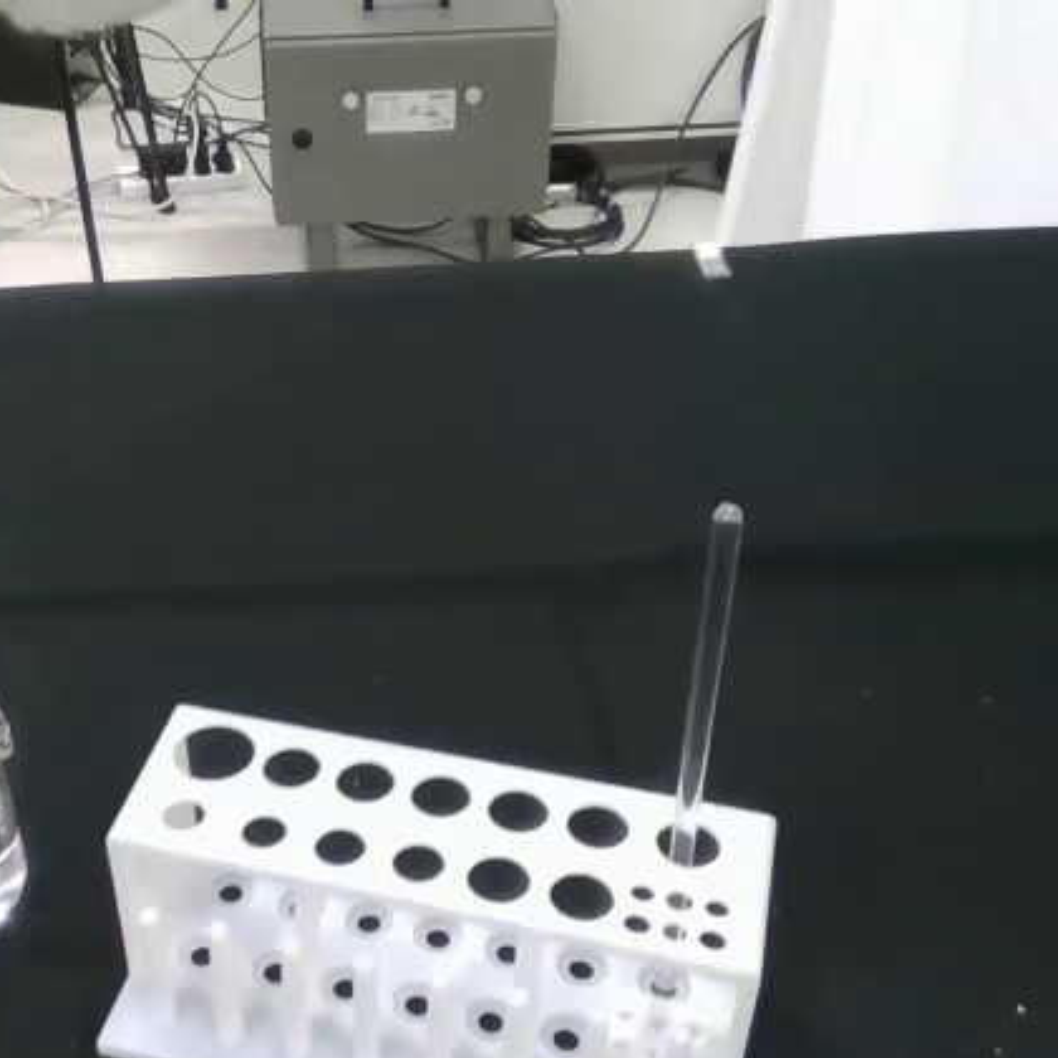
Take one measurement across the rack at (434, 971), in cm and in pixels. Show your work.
Physical size ≈ 22.7 cm
Edges: (115, 890), (754, 1009)
Size in the image = sqrt((754 - 115)^2 + (1009 - 890)^2) = 650 px
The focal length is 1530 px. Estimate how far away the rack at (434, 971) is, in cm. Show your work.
Distance from the camera = focal length * physical size / size in the image = 1530 * 22.7 / 650 = 53.4 cm
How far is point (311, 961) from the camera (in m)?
0.555
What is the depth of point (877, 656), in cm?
73.5
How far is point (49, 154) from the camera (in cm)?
302.2
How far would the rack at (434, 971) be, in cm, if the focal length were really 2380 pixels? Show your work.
Distance from the camera = focal length * physical size / size in the image = 2380 * 22.7 / 650 = 83.1 cm
